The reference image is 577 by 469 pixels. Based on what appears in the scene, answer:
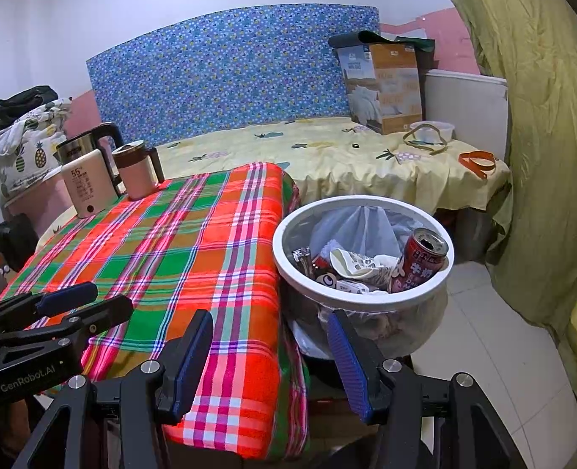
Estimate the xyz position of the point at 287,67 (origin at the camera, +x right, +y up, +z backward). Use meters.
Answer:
(0.018, 1.019, -1.357)

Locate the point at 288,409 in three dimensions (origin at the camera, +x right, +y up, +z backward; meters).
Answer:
(0.004, -0.179, -0.226)

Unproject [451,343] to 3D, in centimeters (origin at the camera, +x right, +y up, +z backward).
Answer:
(54.5, -34.1, -67.4)

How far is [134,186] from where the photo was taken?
1.774 feet

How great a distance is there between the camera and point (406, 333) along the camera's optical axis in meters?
0.262

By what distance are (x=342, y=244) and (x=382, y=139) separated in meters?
0.867

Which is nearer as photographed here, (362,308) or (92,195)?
(362,308)

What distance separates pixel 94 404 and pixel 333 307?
0.730ft

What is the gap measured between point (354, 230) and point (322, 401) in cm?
29.4

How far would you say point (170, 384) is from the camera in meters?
0.065

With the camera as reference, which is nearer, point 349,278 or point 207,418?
point 207,418

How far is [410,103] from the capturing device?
1.170m

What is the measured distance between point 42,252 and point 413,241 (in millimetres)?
714

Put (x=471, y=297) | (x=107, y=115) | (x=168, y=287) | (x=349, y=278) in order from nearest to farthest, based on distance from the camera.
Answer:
(x=168, y=287) < (x=349, y=278) < (x=471, y=297) < (x=107, y=115)

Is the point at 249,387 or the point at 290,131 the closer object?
the point at 249,387

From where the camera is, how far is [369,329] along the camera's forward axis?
24.6 cm

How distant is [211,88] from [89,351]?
5.148ft

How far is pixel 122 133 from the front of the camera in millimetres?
1383

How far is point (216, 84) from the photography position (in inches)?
53.26

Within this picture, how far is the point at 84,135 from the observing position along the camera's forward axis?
1.536 feet

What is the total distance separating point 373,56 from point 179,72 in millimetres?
1105

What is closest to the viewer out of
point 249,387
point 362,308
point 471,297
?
point 249,387

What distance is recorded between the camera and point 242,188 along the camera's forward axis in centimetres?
51.0
